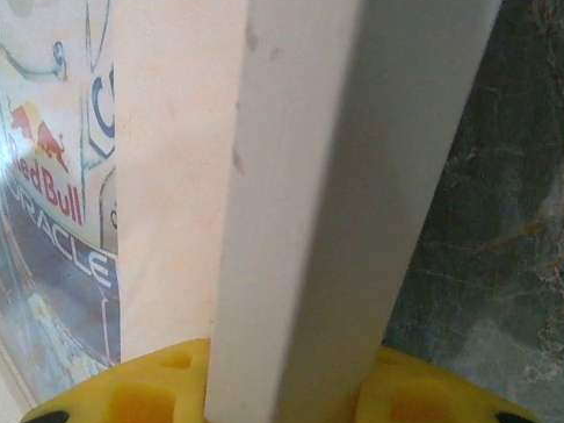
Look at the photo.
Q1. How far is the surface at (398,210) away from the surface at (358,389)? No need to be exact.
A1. 3 cm

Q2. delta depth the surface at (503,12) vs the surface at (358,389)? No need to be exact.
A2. 5 cm

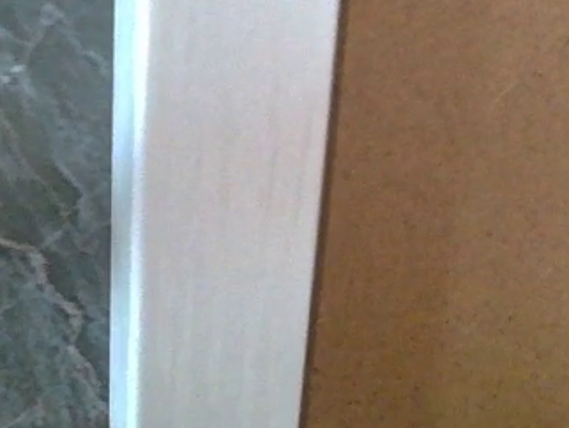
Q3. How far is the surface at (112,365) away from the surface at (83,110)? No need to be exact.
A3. 3 cm

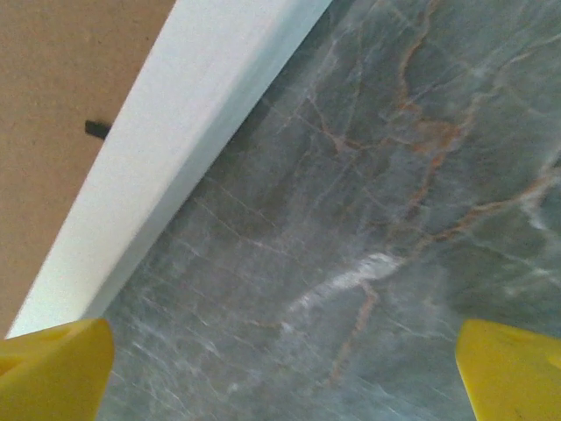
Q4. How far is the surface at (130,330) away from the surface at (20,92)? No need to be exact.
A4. 10 cm

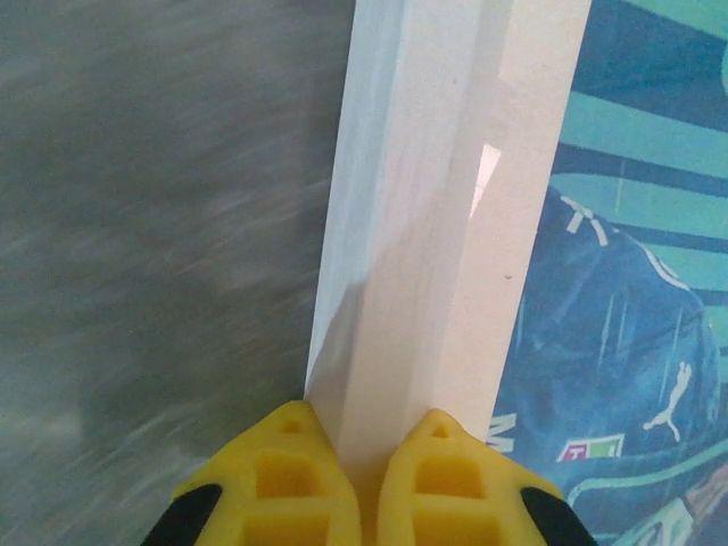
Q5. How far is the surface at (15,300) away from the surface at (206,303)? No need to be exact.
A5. 3 cm

